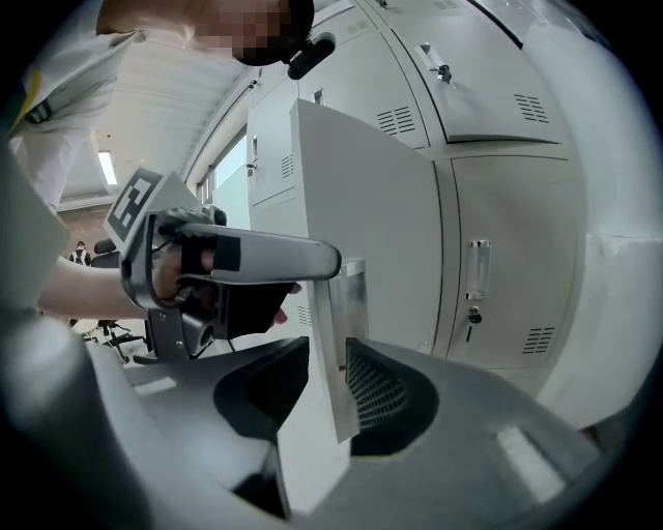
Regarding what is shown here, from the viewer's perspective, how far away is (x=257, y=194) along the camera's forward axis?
0.481 metres

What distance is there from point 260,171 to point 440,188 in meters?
0.519

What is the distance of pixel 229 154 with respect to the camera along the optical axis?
1986 mm

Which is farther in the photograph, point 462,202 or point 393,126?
point 393,126

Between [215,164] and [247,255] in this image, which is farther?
[215,164]

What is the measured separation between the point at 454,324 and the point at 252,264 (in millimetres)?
354

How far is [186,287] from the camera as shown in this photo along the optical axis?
0.294 ft

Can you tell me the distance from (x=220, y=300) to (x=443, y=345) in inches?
15.55

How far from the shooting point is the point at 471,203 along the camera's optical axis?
0.198 meters

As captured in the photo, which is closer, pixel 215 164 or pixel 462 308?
pixel 462 308

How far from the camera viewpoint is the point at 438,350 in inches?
10.77

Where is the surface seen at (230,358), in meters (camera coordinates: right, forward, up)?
(-0.051, 0.063, -0.049)

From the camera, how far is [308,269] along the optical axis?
90 millimetres

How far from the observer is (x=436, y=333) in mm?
271

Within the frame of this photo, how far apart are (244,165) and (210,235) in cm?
233.6

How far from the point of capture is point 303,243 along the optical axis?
88 millimetres

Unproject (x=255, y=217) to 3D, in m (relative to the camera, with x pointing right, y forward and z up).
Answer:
(-0.267, 0.508, 0.155)
